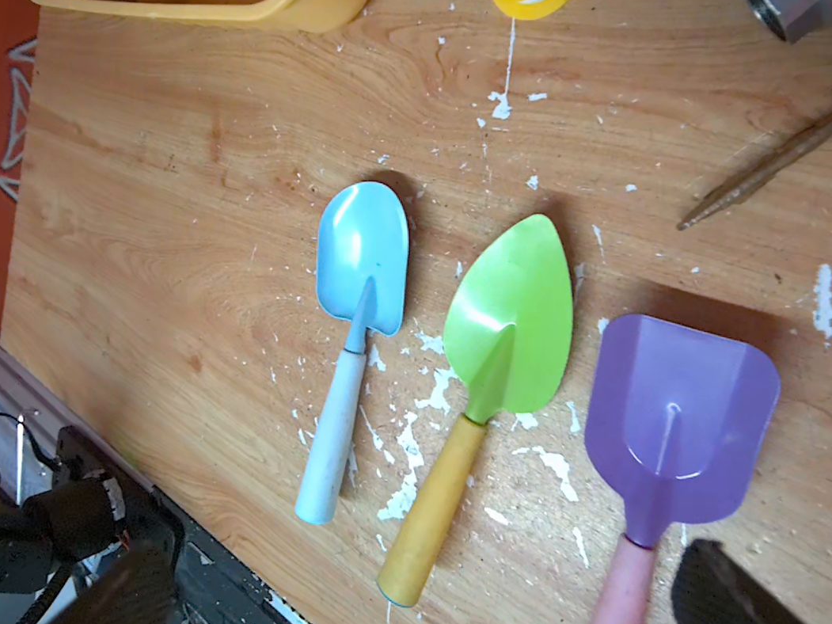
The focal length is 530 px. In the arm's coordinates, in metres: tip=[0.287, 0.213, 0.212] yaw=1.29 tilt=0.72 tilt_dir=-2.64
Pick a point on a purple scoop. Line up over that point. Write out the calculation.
Purple scoop: pixel (685, 387)
Spot straight below the gripper: (632, 395)
Offset right in the image ≈ 0.022 m
Offset up in the image ≈ 0.005 m
Image right, in the arm's axes = (cos(yaw), sin(yaw)) = (cos(1.29), sin(1.29)) = (0.277, 0.961)
Image up, in the arm's axes = (-sin(yaw), cos(yaw)) = (-0.961, 0.277)
Move = offset right × image right + offset up × image up = 0.022 × (0.277, 0.961) + 0.005 × (-0.961, 0.277) = (0.001, 0.023) m
Goal = tip + move = (0.287, 0.213) + (0.001, 0.023) = (0.288, 0.236) m
Length of the move = √(0.001² + 0.023²) = 0.023 m
Lined up already (within 0.02 m)? 0.023 ≥ 0.02, so no
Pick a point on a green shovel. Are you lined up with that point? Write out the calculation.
Green shovel: pixel (510, 308)
Spot straight below the gripper: (632, 395)
Offset right in the image ≈ -0.064 m
Offset up in the image ≈ 0.036 m
Image right, in the arm's axes = (cos(yaw), sin(yaw)) = (cos(1.29), sin(1.29)) = (0.277, 0.961)
Image up, in the arm's axes = (-sin(yaw), cos(yaw)) = (-0.961, 0.277)
Move = offset right × image right + offset up × image up = -0.064 × (0.277, 0.961) + 0.036 × (-0.961, 0.277) = (-0.052, -0.052) m
Goal = tip + move = (0.287, 0.213) + (-0.052, -0.052) = (0.235, 0.161) m
Length of the move = √((-0.052)² + (-0.052)²) = 0.074 m
Lined up (within 0.02 m)? 0.074 ≥ 0.02, so no
